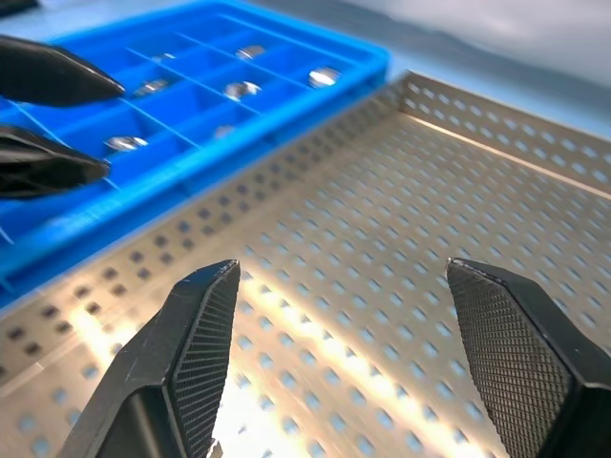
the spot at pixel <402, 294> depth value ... 23.8 centimetres.
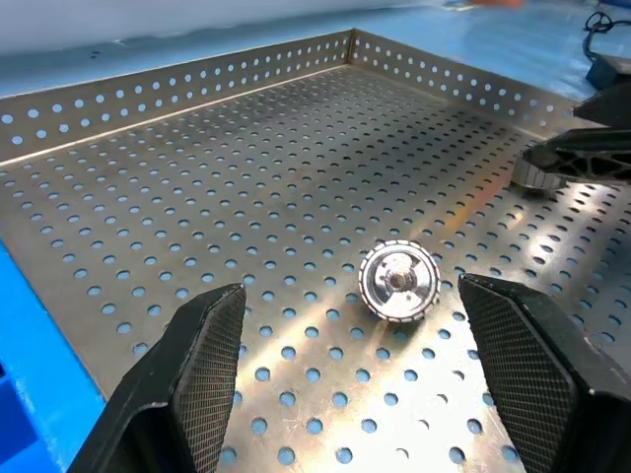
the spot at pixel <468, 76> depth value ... 38.7 centimetres.
